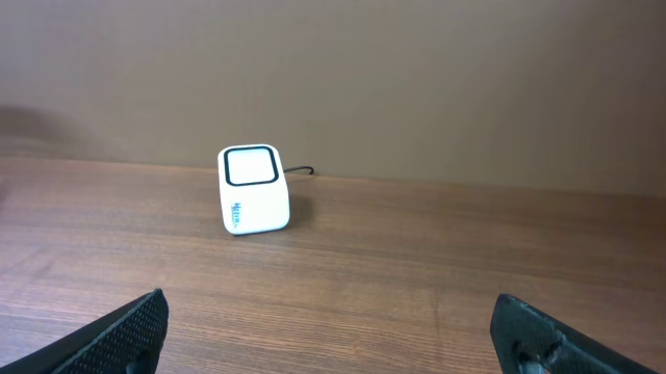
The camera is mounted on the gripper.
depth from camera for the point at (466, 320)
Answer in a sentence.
From where the picture was taken, the point at (466, 320) is about 13.0 in away.

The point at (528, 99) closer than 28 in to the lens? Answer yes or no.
yes

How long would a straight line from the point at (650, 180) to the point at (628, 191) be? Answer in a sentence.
The real-world distance between the point at (650, 180) and the point at (628, 191) is approximately 1.4 in.

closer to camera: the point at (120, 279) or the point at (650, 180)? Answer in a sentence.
Between the point at (120, 279) and the point at (650, 180), the lens is nearest to the point at (120, 279).

